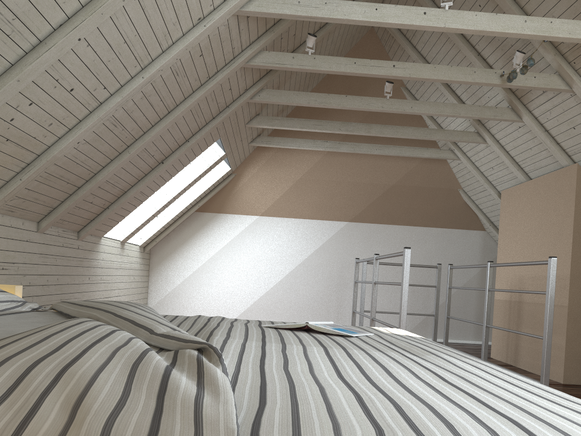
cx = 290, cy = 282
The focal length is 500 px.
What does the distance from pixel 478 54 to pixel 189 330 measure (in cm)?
325

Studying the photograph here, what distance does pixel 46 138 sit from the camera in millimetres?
2198

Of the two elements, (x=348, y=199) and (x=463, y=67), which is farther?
(x=348, y=199)

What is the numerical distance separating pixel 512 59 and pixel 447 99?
1.01m

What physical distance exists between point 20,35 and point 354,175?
13.2 feet

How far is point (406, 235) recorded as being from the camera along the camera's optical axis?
5.67 metres

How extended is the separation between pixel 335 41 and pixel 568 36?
2.01 metres

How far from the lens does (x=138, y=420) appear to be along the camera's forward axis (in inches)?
21.0

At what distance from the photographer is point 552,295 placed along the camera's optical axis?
271 cm

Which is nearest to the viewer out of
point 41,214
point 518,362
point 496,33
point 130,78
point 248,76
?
point 130,78

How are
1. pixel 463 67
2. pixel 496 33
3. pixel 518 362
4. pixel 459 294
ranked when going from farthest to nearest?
pixel 459 294
pixel 518 362
pixel 463 67
pixel 496 33

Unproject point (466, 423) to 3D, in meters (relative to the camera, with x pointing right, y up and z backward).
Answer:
(0.22, -0.17, -0.62)

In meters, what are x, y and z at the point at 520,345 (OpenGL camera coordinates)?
(1.89, -0.51, -4.10)

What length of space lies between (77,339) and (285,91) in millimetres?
3148

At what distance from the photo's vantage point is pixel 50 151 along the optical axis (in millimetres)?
2270

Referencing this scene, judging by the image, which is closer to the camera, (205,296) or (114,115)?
(114,115)

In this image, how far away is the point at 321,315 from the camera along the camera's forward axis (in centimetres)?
564

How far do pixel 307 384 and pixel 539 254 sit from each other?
3.69 meters

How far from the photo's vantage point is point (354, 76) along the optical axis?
4.70m

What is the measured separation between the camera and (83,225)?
3430mm

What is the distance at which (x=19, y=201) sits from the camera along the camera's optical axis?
2.49m

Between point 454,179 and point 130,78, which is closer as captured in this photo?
point 130,78

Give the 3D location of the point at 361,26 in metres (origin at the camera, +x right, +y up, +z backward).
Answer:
(0.60, 2.15, -4.20)
